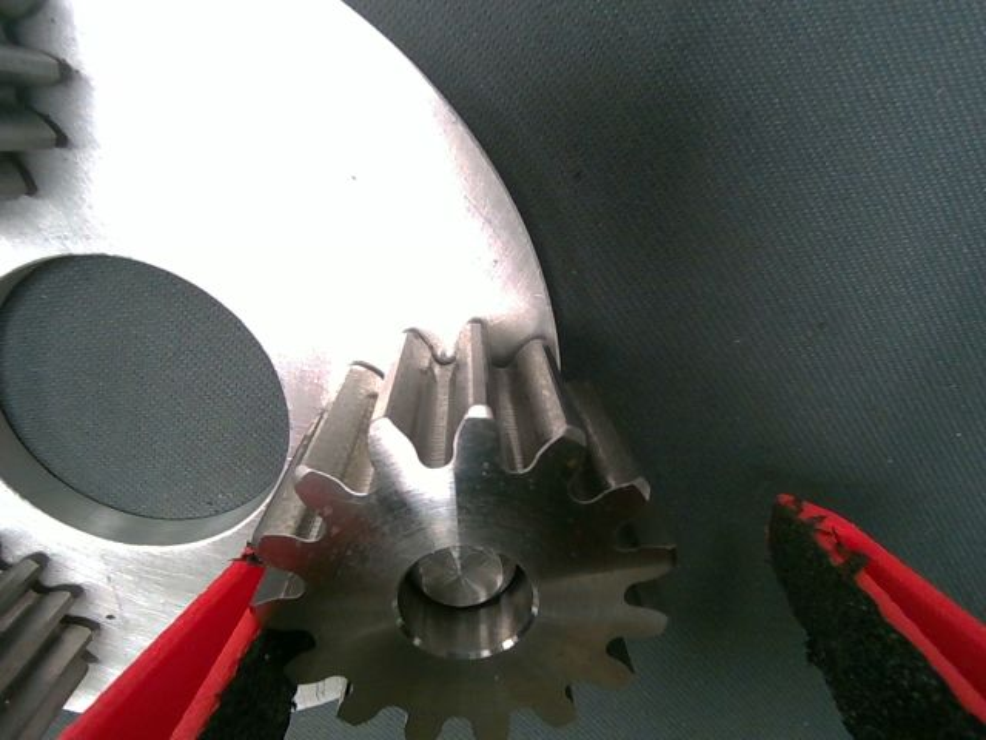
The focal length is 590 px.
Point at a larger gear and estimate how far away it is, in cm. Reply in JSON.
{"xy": [459, 585], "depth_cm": 7.7}
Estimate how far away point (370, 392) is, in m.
0.088
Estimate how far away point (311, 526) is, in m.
0.070
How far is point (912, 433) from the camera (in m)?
0.110
